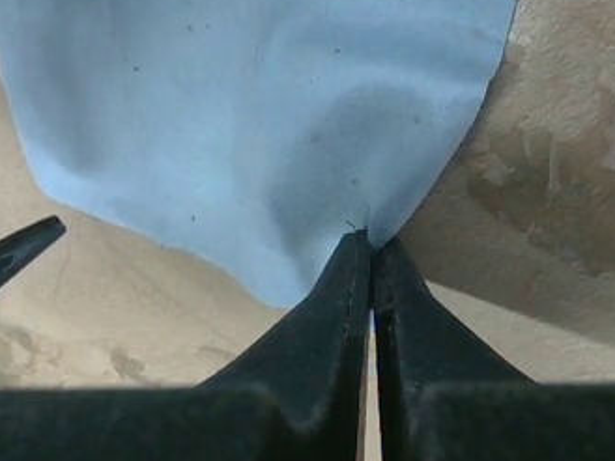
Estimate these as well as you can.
Q: Is the camera more than 20 inches away from the surface at (66, 84)?
A: No.
Q: Guess how far the surface at (154, 264) is from the lens. (Unit: inches) Tell me briefly.
A: The depth at the surface at (154, 264) is 8.0 inches.
Q: Please identify which of the surface at (139, 432) and the surface at (498, 204) is nearest the camera. Answer in a sentence.
A: Comparing the surface at (139, 432) with the surface at (498, 204), the nearer to the camera is the surface at (139, 432).
Q: which is nearer, the surface at (343, 43) or the surface at (169, 273)
Answer in a sentence.
A: In this photo, of the surface at (343, 43) and the surface at (169, 273), the one closer to the camera is the surface at (343, 43).
Q: In this image, is the surface at (591, 226) over 8 inches away from the camera?
A: No.
